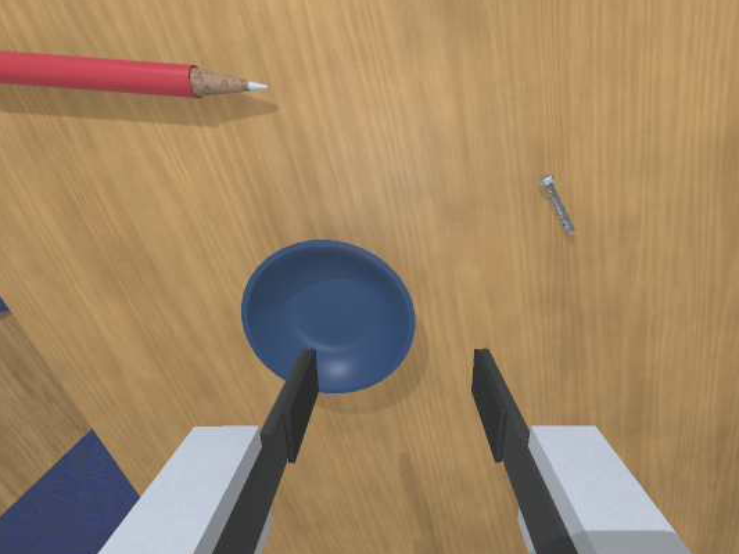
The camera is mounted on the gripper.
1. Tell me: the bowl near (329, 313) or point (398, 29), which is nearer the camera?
Point (398, 29)
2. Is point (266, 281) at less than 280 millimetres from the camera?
Yes
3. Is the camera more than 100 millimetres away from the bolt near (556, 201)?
Yes
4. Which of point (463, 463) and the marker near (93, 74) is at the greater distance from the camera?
Point (463, 463)
